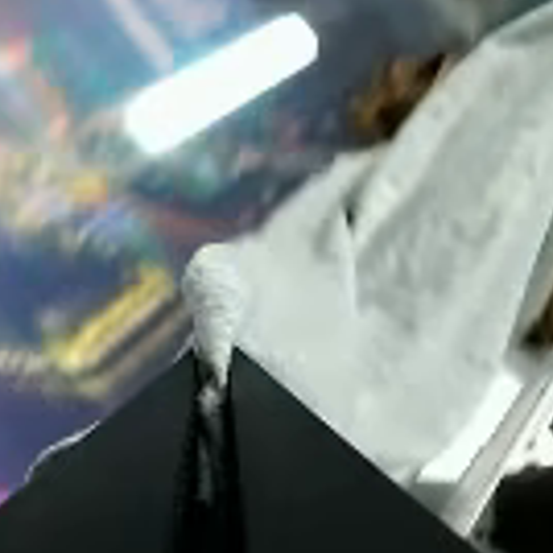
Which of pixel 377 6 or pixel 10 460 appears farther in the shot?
pixel 377 6

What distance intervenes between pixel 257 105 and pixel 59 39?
7.48 inches

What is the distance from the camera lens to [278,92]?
88.1cm

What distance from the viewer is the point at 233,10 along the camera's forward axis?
88.3 centimetres

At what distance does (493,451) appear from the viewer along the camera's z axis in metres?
0.907

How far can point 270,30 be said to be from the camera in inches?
35.61

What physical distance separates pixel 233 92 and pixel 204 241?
15.3cm

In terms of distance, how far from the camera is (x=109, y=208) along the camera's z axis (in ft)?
2.362

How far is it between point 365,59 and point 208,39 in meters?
0.196

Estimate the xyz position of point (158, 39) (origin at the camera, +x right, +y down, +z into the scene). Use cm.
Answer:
(-9.7, -19.7, 81.3)

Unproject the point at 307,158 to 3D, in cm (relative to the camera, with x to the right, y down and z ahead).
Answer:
(2.7, -10.4, 87.5)

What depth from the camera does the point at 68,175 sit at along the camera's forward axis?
712mm

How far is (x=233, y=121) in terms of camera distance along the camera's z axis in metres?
0.833

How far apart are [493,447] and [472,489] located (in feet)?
0.190

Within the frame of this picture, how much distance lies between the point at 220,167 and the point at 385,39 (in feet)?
0.997

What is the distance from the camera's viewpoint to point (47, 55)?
73.6cm

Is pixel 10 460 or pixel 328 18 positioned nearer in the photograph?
pixel 10 460

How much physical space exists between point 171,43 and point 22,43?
0.141m

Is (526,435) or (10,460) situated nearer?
(10,460)

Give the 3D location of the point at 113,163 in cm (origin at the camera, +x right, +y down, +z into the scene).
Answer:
(-12.3, -8.6, 74.0)

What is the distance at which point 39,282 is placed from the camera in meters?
0.661
